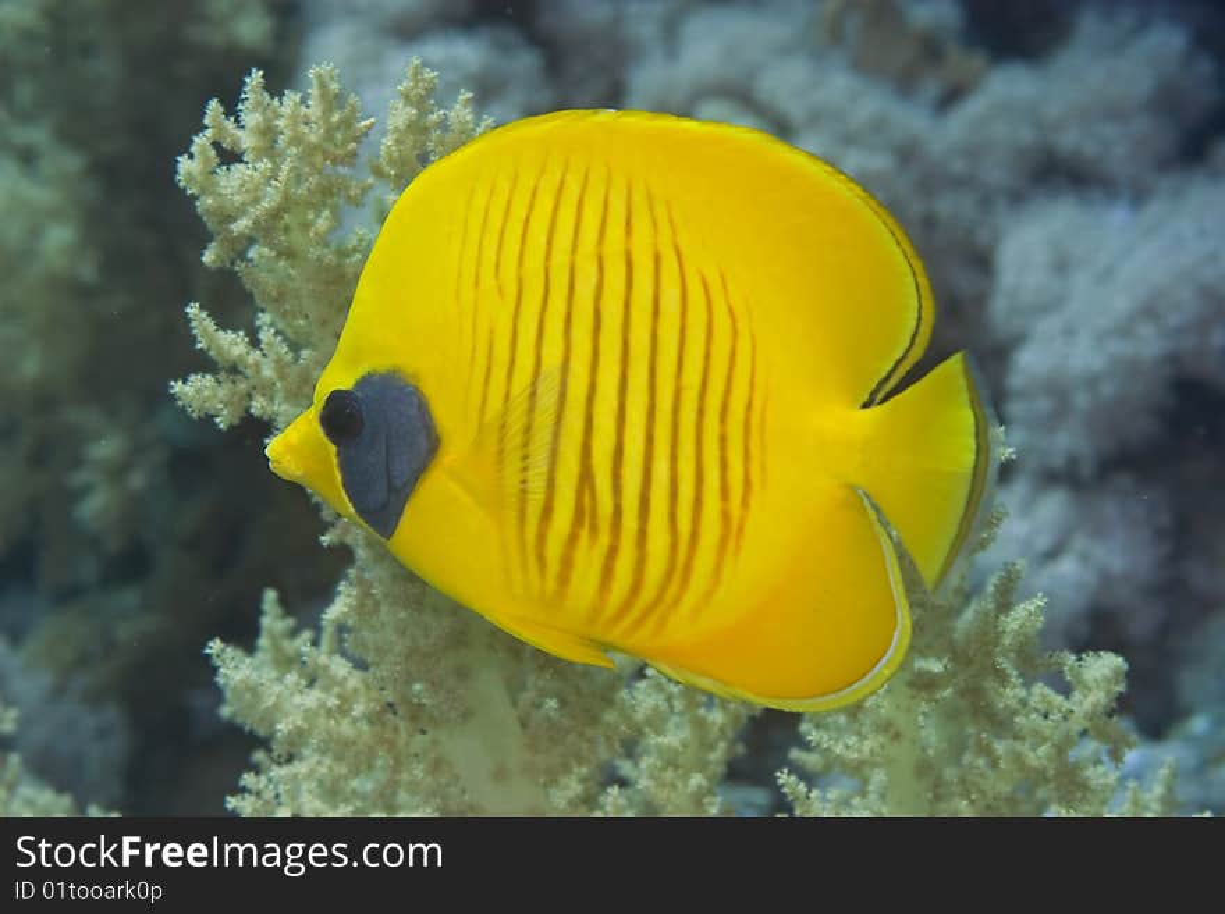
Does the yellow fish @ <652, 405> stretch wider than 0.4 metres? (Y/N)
N

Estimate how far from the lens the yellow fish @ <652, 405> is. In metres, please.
0.487 metres

